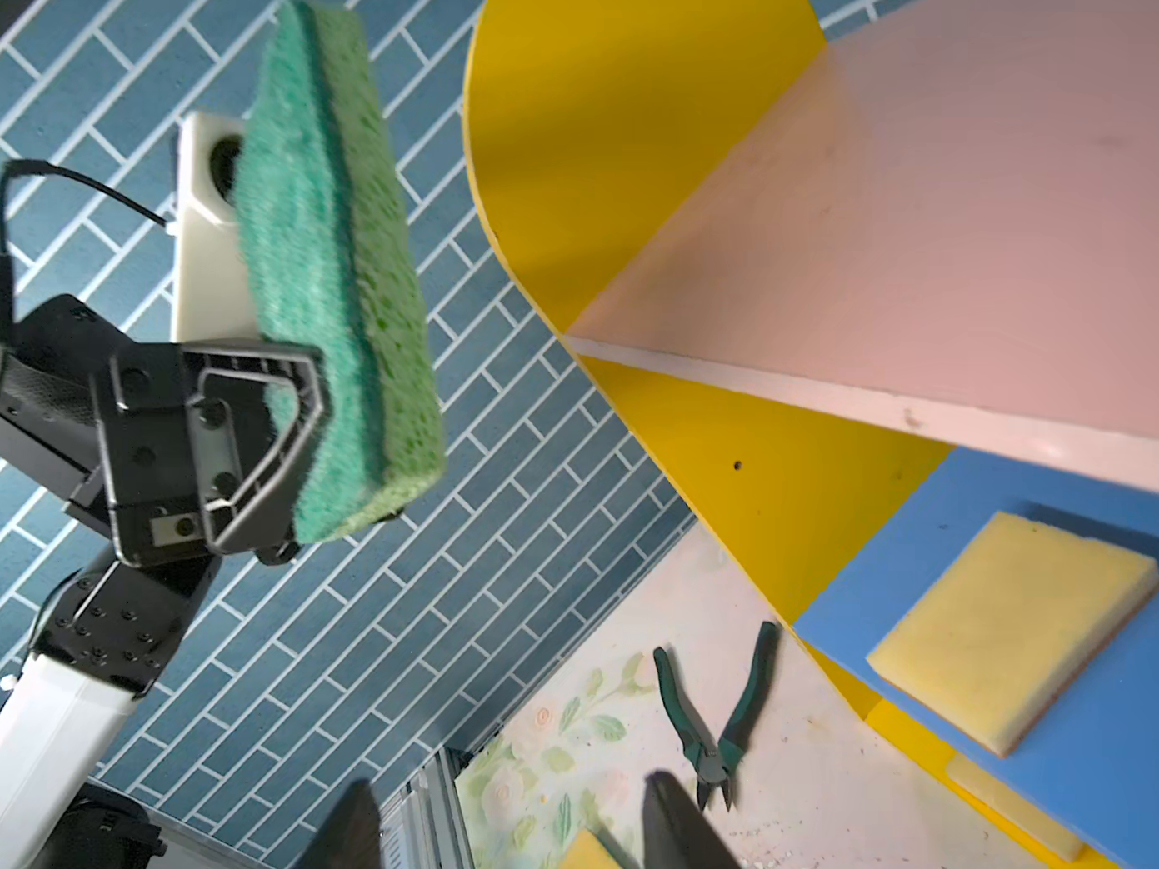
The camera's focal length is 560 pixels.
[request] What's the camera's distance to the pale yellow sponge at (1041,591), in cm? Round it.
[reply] approx. 30 centimetres
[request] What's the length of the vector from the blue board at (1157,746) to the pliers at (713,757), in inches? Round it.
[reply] approx. 13 inches
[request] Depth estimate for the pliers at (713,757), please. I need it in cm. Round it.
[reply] approx. 52 centimetres
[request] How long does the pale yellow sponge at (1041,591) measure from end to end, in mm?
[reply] approx. 117 millimetres
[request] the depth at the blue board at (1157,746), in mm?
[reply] approx. 246 millimetres
